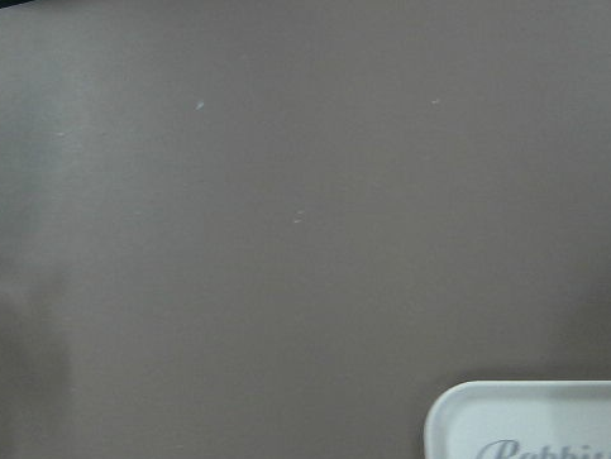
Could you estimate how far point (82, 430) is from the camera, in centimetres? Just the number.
41.5
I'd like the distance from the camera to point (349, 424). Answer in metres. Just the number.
0.377
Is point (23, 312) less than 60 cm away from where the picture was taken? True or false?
true
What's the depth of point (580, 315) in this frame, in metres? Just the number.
0.365
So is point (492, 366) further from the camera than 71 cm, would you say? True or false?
false
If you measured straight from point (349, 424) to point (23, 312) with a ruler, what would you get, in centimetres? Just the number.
26.0
